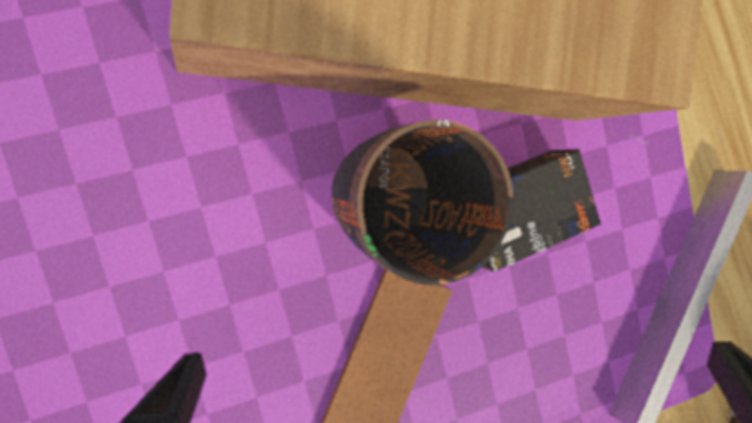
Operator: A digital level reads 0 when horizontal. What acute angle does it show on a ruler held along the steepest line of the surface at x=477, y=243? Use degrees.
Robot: 89 deg
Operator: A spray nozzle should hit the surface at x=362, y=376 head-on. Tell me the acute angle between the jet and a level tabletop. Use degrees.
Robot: 90 deg
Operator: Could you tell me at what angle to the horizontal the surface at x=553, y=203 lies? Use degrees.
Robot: 0 deg
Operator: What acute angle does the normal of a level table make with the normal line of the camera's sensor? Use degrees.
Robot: 16 deg
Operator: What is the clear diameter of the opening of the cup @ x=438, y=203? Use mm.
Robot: 49 millimeters
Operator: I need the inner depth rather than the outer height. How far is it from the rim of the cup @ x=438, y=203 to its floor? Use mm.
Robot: 64 millimeters
